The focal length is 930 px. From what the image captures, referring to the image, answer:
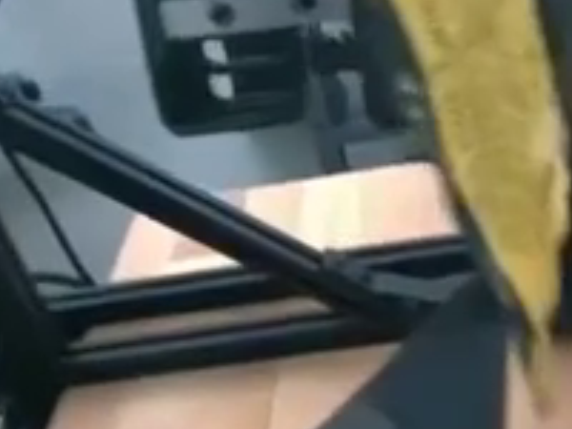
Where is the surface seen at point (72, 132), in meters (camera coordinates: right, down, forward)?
(-0.106, -0.042, 0.507)

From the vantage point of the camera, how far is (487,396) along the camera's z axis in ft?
0.254

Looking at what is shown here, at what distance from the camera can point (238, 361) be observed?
1.931 feet

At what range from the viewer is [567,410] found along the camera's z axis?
0.486 metres

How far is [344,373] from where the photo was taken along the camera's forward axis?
0.558 meters

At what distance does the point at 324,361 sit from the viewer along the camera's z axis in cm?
56.9

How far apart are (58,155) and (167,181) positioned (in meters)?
0.055

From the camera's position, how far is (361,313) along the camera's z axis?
1.820 ft

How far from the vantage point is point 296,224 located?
68.3 centimetres

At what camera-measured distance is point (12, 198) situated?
1.907ft

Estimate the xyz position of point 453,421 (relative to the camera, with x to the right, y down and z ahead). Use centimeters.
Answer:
(1.3, 1.6, 7.2)

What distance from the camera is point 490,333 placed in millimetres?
90

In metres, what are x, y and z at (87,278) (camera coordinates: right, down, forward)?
(-0.133, 0.044, 0.686)
